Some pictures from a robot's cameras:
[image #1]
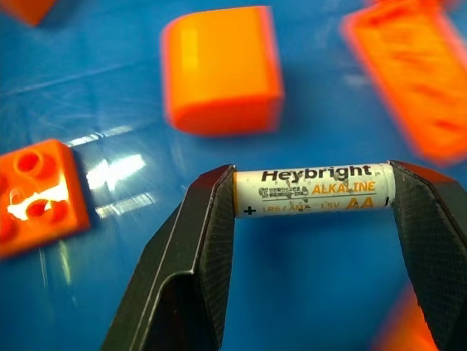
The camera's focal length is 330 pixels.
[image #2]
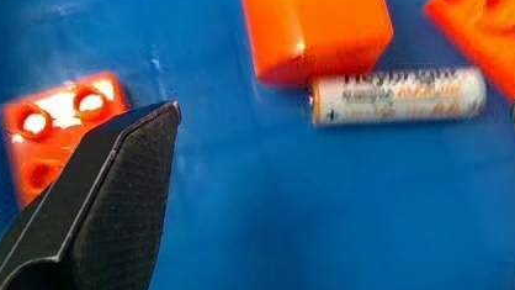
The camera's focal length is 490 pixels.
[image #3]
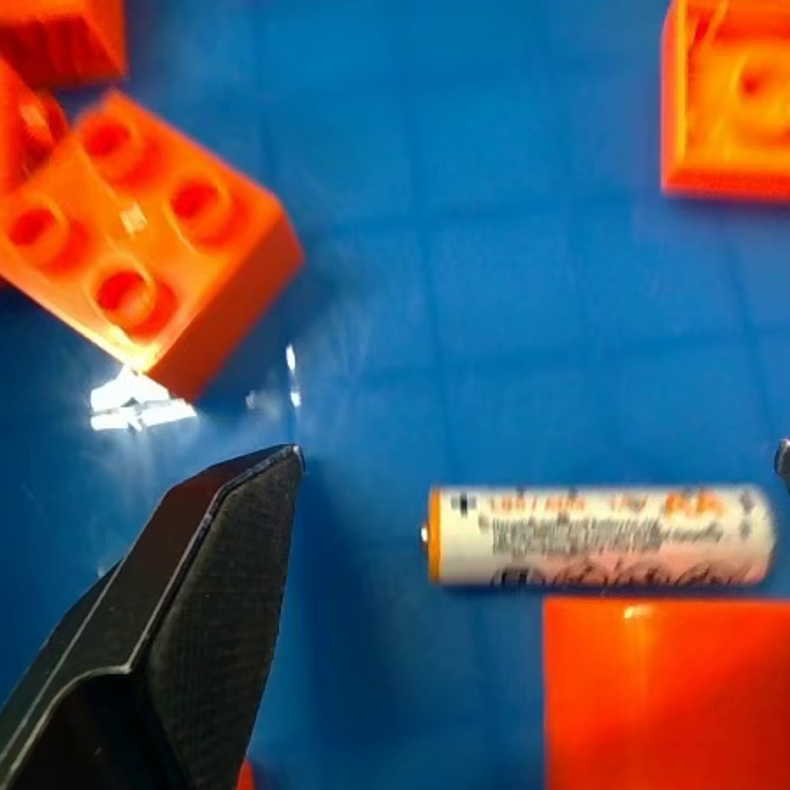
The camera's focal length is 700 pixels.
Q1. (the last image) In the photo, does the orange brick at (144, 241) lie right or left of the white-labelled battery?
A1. Left

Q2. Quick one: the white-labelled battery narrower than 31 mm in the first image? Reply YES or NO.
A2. YES

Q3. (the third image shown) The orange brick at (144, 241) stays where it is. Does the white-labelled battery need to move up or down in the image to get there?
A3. Up

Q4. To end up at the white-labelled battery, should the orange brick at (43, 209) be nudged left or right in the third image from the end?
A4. Right

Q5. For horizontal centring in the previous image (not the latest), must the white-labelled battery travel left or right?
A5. Left

